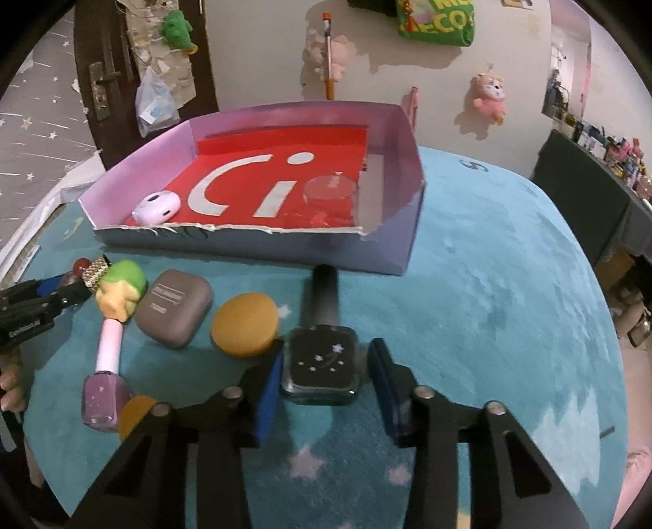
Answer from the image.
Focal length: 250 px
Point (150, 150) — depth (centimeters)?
23.4cm

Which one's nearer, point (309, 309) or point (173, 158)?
Point (309, 309)

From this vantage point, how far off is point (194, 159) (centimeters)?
31.4cm

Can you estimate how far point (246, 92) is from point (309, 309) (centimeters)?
142.4cm

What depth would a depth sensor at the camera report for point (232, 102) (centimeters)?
106.6cm

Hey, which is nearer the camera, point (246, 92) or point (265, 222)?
Point (265, 222)

